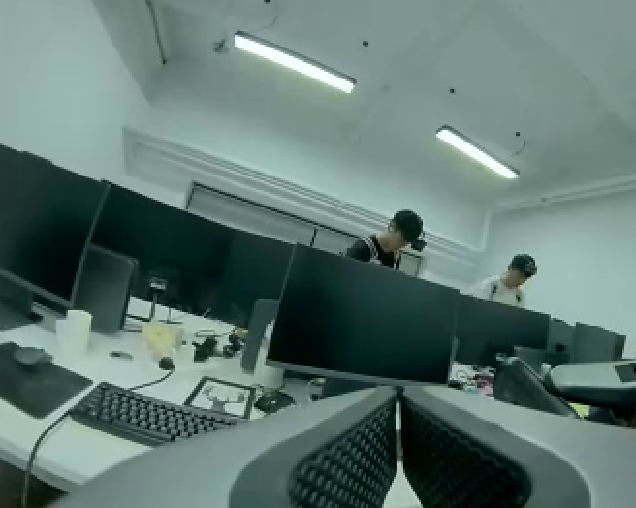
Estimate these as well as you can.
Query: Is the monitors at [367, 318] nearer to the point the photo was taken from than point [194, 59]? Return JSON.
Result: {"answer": true}
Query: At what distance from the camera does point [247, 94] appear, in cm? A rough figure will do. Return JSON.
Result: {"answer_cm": 368}
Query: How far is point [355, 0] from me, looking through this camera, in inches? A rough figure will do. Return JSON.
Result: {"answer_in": 85}
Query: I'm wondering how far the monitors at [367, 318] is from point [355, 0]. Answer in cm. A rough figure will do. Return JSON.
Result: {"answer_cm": 283}
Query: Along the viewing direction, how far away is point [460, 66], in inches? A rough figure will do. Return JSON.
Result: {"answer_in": 95}
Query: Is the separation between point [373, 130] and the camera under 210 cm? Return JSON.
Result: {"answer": false}
